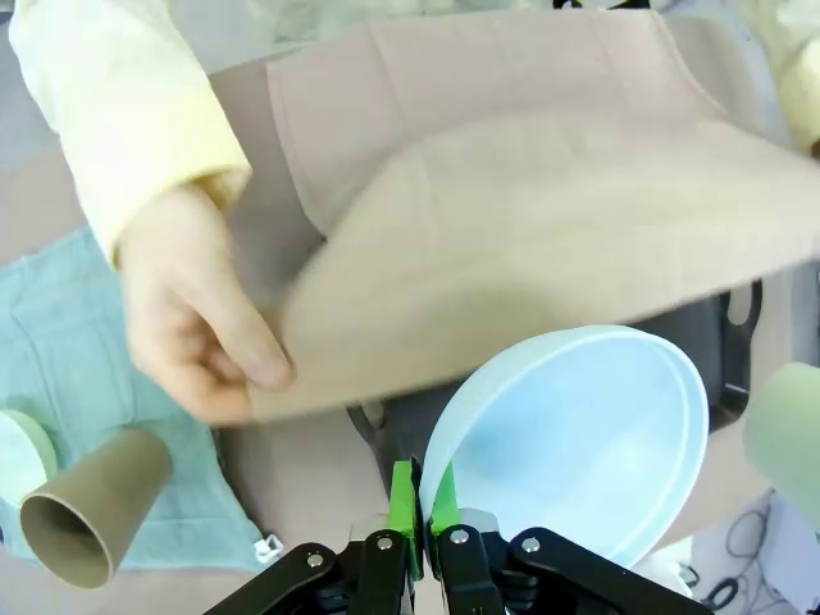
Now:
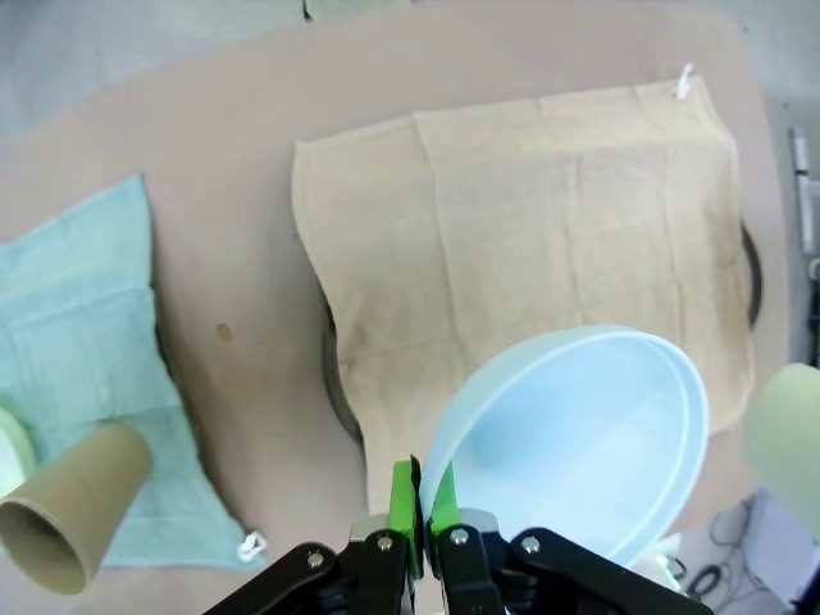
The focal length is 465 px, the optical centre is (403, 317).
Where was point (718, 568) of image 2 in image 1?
[735, 580]
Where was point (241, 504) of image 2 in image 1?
[259, 507]
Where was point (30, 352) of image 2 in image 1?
[54, 359]
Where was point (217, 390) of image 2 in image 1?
hidden
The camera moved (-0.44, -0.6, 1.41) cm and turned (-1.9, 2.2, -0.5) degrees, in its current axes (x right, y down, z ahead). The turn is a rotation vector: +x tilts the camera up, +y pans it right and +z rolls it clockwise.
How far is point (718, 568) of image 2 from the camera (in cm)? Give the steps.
In image 1: (735, 580)
Lens distortion: too large to triangulate
Depth by eye ~ 152.7 cm
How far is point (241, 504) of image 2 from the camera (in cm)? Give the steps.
In image 1: (259, 507)
Lens distortion: too large to triangulate
Depth by eye ~ 38.8 cm
